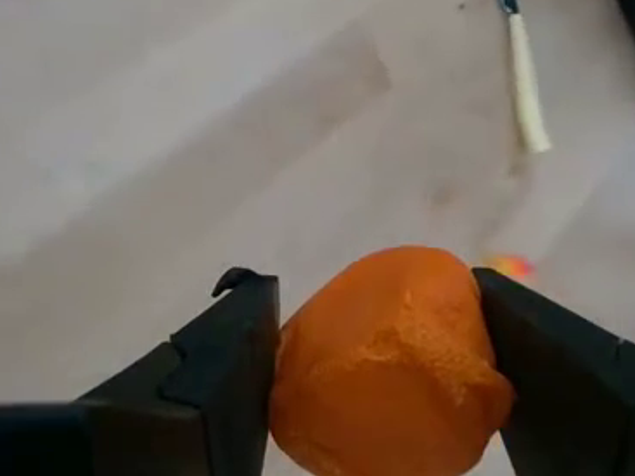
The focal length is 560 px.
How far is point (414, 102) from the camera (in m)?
0.386
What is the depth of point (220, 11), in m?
0.314
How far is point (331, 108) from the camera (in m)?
0.350
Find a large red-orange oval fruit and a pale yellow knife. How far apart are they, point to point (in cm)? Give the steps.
Large red-orange oval fruit: pixel (391, 395), depth ≈ 8.0 cm
Pale yellow knife: pixel (526, 87), depth ≈ 43.4 cm
Gap in the image plane ≈ 18.5 cm
Depth gap = 43.4 − 8.0 = 35.4 cm
Distance = √(gap in the image plane² + depth gap²) = √(18.5² + 35.4²) = 39.9 cm
